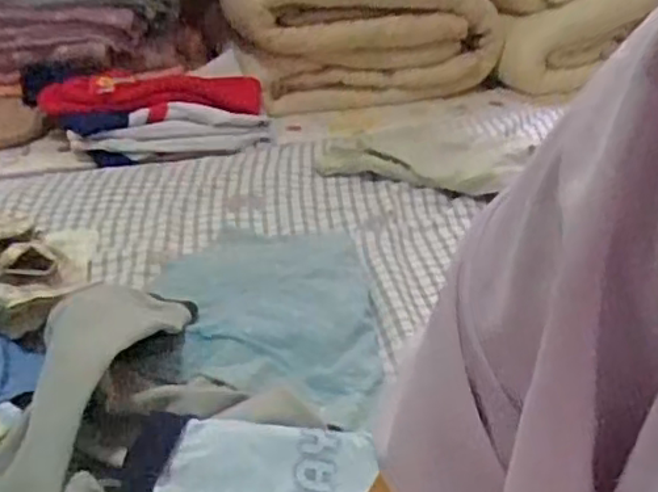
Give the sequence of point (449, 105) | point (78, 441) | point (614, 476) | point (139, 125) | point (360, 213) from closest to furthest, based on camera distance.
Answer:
point (614, 476), point (78, 441), point (360, 213), point (139, 125), point (449, 105)

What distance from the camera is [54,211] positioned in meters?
1.076

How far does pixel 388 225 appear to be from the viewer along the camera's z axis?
0.973 metres

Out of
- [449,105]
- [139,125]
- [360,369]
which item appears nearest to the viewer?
[360,369]

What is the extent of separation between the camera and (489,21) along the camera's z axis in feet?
4.752

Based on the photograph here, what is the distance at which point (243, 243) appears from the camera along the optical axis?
0.917 m

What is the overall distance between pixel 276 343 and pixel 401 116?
76.3cm

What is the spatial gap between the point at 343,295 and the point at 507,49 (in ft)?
2.823

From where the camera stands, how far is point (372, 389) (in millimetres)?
693

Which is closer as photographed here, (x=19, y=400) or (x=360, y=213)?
(x=19, y=400)

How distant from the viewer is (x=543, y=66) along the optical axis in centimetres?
144.9

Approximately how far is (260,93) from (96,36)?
359 millimetres

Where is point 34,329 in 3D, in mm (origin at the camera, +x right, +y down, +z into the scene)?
(-305, 88, 788)

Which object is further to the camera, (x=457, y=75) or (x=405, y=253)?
(x=457, y=75)

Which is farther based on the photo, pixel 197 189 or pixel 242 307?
pixel 197 189

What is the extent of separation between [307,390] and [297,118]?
78.3 centimetres

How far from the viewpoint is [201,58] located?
1.564 metres

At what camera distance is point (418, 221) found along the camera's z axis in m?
1.001

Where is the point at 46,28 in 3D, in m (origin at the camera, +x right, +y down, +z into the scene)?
(-0.519, -0.400, 1.422)

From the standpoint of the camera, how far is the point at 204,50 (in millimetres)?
1569

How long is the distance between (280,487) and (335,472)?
42 millimetres

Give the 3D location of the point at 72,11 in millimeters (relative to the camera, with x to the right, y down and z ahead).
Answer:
(-464, -426, 1401)

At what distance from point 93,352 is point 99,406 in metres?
0.057
